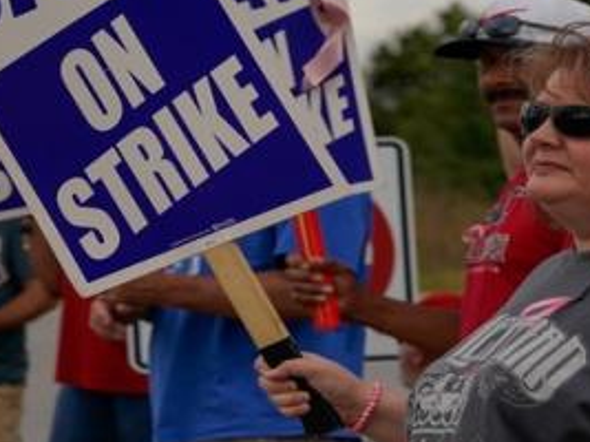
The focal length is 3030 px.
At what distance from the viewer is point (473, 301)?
551cm

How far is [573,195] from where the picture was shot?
4179 millimetres

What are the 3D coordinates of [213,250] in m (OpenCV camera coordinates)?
(-0.13, 0.05, 4.75)

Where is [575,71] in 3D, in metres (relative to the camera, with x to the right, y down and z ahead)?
(0.39, -0.21, 4.23)

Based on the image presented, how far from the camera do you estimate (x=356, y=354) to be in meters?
7.06

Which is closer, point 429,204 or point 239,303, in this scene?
point 239,303

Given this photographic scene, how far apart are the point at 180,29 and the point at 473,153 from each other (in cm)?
3547

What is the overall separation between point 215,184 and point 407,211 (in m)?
3.84

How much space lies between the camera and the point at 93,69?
15.7 ft

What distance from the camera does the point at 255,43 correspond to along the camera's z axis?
4779 millimetres

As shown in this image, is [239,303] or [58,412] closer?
[239,303]

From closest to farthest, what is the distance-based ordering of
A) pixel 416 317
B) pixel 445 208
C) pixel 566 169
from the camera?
pixel 566 169, pixel 416 317, pixel 445 208

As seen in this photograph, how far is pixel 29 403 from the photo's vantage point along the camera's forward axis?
19295 mm

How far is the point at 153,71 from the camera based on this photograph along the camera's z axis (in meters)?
4.76

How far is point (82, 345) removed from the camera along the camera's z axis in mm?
8856

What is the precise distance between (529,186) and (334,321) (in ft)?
6.24

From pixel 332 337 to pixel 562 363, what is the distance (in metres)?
2.86

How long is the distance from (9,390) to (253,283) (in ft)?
17.2

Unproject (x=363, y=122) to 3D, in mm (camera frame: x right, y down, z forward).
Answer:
(136, -196, 6033)

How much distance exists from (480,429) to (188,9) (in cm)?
101

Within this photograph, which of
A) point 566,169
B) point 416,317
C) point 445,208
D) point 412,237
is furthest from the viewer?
point 445,208

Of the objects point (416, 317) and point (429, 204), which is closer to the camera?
point (416, 317)

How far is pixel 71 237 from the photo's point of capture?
475 centimetres
